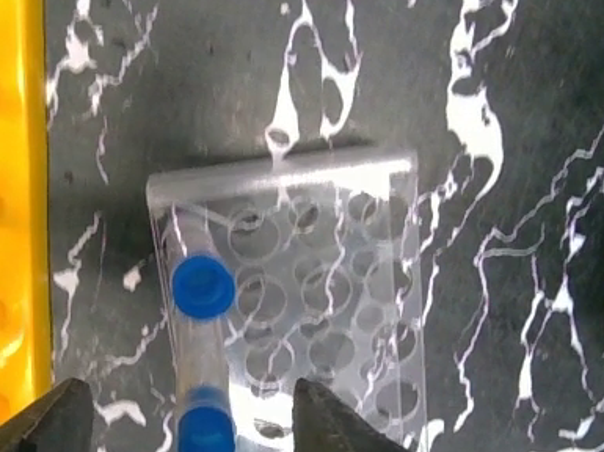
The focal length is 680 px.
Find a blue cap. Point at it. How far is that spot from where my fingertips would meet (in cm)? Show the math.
Where the fingertips would meet: at (187, 393), depth ≈ 14.9 cm
Blue cap: at (201, 278), depth ≈ 13.8 cm
Forward = object depth - fingertip depth = 13.8 - 14.9 = -1.1 cm
Right of the fingertips ≈ 0.3 cm
Down from the fingertips ≈ -2.5 cm
Total distance = √(forward² + right² + down²) = √((-1.1)² + 0.3² + (-2.5)²) = 2.7 cm
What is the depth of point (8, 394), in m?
0.219
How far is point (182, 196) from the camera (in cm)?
21.3
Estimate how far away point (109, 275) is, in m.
0.224
